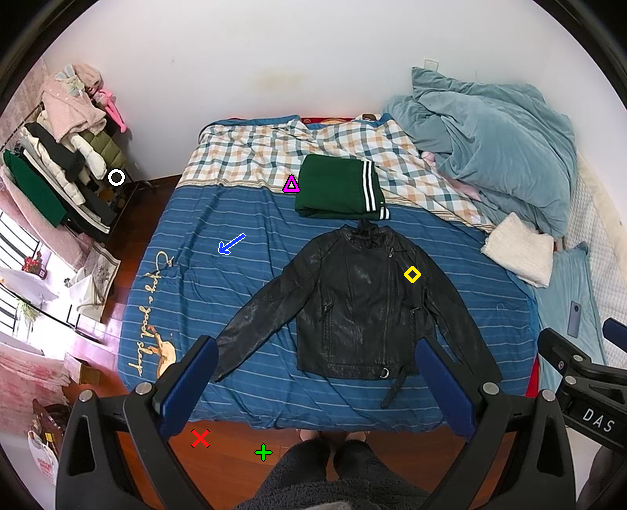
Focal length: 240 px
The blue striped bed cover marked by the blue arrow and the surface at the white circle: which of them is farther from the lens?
The surface at the white circle
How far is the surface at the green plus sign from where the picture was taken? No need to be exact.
Approximately 0.78 m
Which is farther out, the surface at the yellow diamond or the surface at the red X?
The surface at the red X
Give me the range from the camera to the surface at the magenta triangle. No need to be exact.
Approximately 0.87 m
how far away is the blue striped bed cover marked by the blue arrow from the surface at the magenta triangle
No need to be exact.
Approximately 0.37 m
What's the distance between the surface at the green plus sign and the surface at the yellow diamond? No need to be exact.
Approximately 0.93 m
